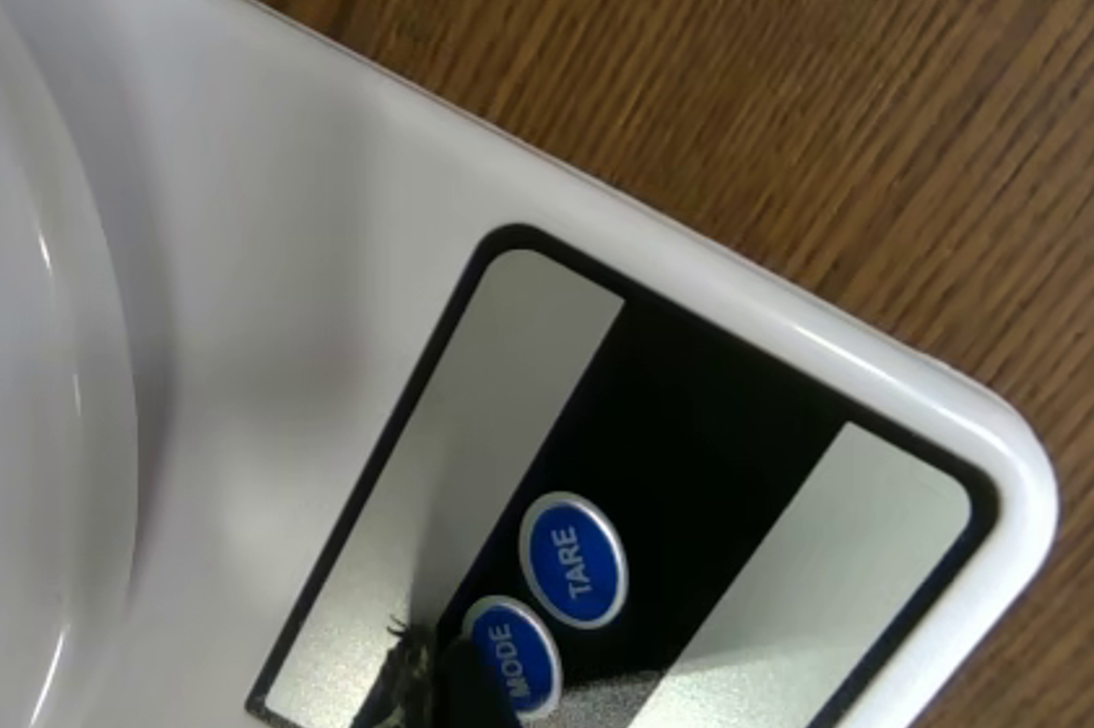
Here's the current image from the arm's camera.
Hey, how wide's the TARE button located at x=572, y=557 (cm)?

Close to 1.1 cm.

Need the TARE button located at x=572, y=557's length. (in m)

Roughly 0.016 m.

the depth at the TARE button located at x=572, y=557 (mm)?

Roughly 89 mm from the viewpoint.

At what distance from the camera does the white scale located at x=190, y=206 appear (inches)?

About 3.7 in from the camera.

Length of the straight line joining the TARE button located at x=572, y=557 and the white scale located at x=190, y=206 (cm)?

Somewhere around 5.7 cm.

